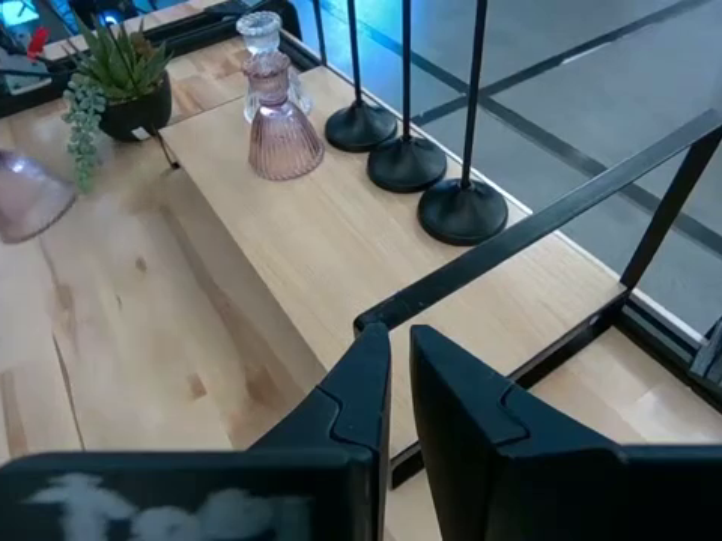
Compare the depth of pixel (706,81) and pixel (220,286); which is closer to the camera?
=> pixel (220,286)
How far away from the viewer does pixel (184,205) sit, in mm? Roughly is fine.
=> around 486 millimeters
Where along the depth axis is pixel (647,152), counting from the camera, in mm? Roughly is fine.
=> around 212 millimeters
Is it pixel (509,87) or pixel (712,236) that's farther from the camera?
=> pixel (509,87)
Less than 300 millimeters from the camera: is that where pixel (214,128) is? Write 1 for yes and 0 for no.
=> 0
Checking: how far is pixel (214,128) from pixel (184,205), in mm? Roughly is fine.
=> around 82 millimeters
